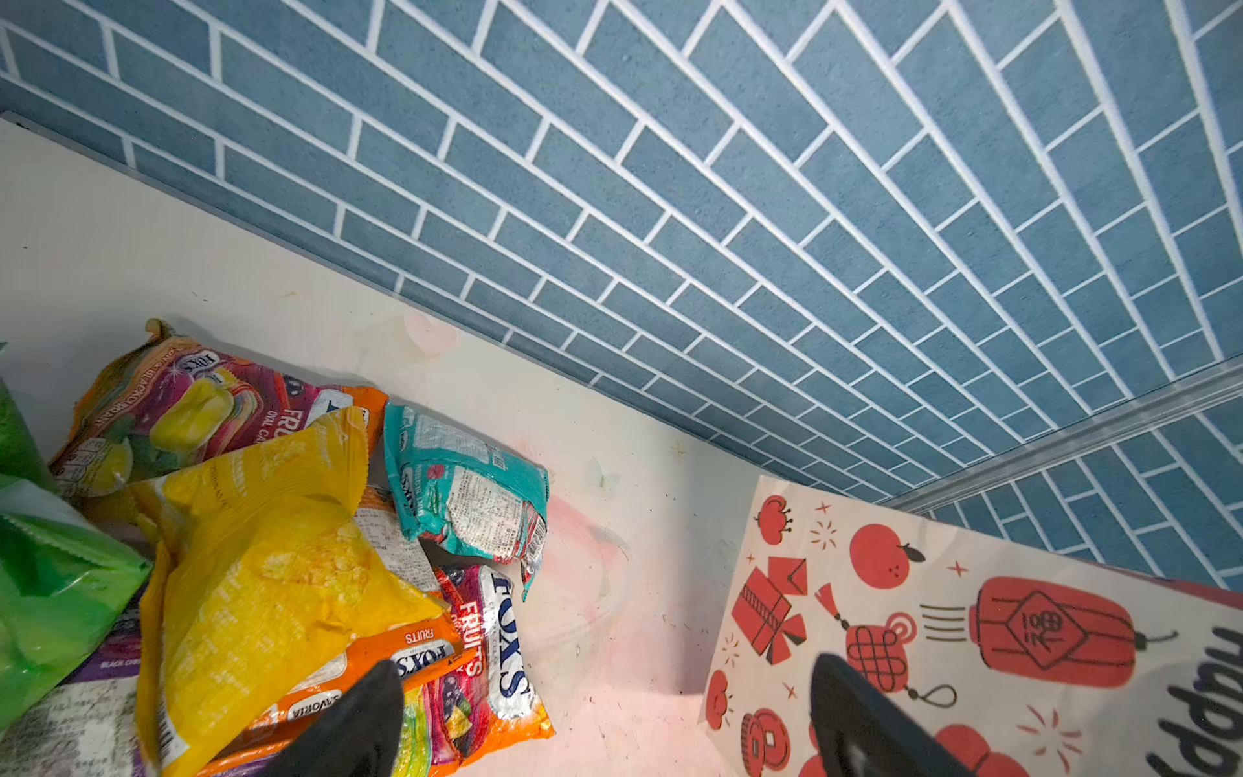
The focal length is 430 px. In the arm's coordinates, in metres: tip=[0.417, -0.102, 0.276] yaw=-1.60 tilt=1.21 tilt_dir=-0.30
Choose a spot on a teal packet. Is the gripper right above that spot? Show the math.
Teal packet: pixel (472, 503)
Spot straight below the gripper: (346, 750)
Gap right in the image ≈ 0.026 m
Gap up in the image ≈ 0.134 m
Image right, in the arm's axes = (cos(yaw), sin(yaw)) = (cos(-1.60), sin(-1.60)) = (-0.029, -1.000)
Image up, in the arm's axes = (-sin(yaw), cos(yaw)) = (1.000, -0.029)
Move = gap right · image right + gap up · image up = 0.026 · (-0.029, -1.000) + 0.134 · (1.000, -0.029) = (0.133, -0.030) m
New position = tip + move = (0.417, -0.102) + (0.133, -0.030) = (0.550, -0.132) m
Length of the move = √(0.133² + (-0.030)²) = 0.136 m
Lined up (within 0.02 m)? 0.136 ≥ 0.02, so no
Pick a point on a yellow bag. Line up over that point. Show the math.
Yellow bag: pixel (274, 584)
Spot straight below the gripper: (346, 750)
Gap right in the image ≈ -0.067 m
Gap up in the image ≈ 0.043 m
Image right, in the arm's axes = (cos(yaw), sin(yaw)) = (cos(-1.60), sin(-1.60)) = (-0.029, -1.000)
Image up, in the arm's axes = (-sin(yaw), cos(yaw)) = (1.000, -0.029)
Move = gap right · image right + gap up · image up = -0.067 · (-0.029, -1.000) + 0.043 · (1.000, -0.029) = (0.045, 0.066) m
New position = tip + move = (0.417, -0.102) + (0.045, 0.066) = (0.462, -0.036) m
Length of the move = √(0.045² + 0.066²) = 0.080 m
Lined up before the move (within 0.02 m)? 0.080 ≥ 0.02, so no
